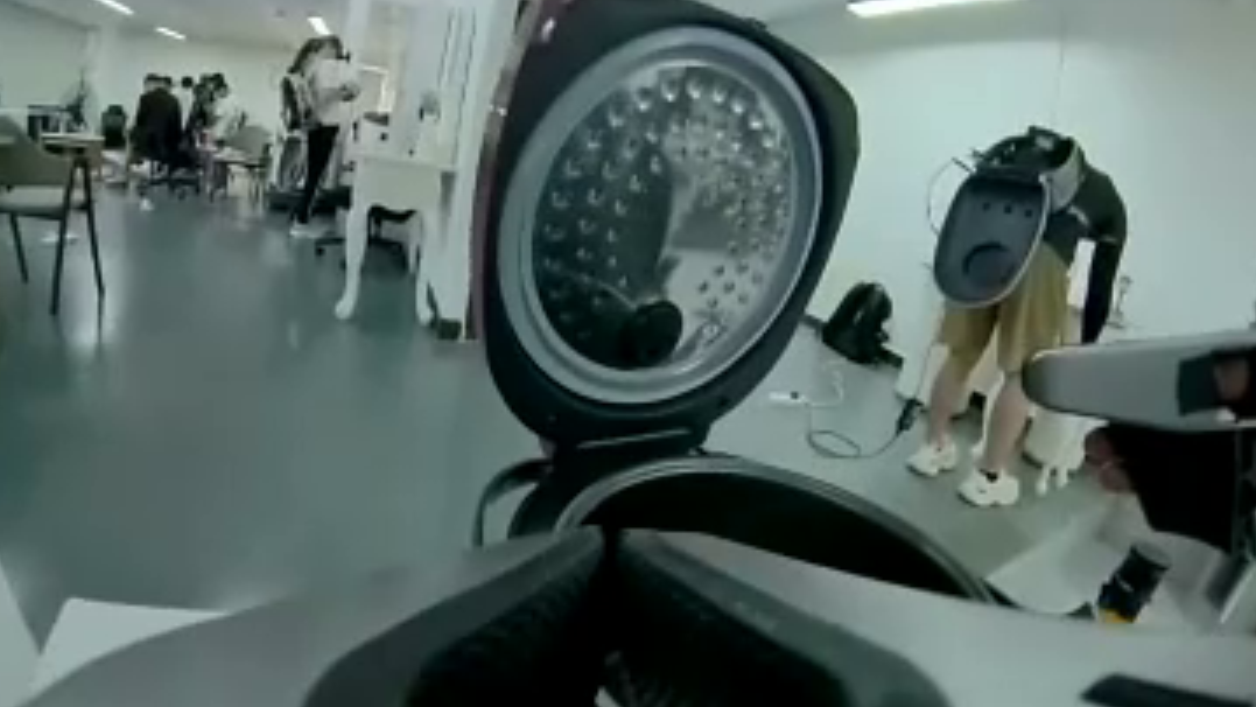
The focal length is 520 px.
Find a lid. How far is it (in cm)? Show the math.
Location: (666, 215)
Edges: (621, 436), (706, 7)
Size in pixels = sqrt((706 - 621)**2 + (436 - 7)**2) = 437 px
Actual size ~ 26.0 cm
Depth = focal length * actual size / size in pixels = 520 * 26.0 / 437 = 30.9 cm
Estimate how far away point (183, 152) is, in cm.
399.2
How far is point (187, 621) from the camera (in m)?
0.30
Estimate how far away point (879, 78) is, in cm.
331.5
